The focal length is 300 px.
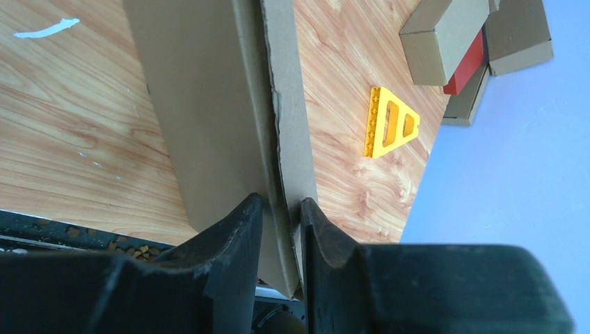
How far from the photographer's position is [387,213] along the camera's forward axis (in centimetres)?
49.4

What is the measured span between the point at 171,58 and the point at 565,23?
2.402 ft

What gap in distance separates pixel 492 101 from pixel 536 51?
104 millimetres

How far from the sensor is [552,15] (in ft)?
1.91

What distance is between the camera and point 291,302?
35.8cm

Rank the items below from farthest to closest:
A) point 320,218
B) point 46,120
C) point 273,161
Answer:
point 46,120 → point 273,161 → point 320,218

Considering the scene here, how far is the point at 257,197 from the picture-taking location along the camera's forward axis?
140 millimetres

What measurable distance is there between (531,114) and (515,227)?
212 mm

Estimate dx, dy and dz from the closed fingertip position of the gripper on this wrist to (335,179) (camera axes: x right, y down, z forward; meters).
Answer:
(0.062, 0.000, 0.236)

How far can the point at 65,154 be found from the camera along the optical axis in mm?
193

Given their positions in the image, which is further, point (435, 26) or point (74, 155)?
point (435, 26)

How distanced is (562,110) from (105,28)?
66.4cm

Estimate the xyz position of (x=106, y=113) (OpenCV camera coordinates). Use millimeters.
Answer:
(-128, -35, 204)

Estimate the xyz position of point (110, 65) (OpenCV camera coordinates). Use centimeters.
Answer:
(-12.3, -6.8, 20.0)

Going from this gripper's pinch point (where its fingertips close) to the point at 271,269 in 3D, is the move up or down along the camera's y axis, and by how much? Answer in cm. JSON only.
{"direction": "down", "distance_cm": 3.9}

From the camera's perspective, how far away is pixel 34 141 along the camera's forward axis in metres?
0.18

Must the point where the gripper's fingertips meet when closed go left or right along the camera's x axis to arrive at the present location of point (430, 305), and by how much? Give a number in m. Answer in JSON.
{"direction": "right", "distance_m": 0.020}

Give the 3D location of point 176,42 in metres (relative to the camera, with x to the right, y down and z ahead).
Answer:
(-0.063, -0.066, 0.161)

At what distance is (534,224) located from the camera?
0.47 metres

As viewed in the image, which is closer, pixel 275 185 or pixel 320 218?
pixel 320 218

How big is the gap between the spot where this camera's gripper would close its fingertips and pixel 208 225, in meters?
0.10

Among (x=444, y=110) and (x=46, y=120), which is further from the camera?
(x=444, y=110)

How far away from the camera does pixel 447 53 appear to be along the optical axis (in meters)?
0.42

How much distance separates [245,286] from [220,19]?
4.15 inches

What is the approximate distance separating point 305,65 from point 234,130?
0.20 meters

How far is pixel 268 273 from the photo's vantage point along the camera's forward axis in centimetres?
16.6

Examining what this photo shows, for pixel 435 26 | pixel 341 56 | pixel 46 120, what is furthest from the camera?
pixel 435 26
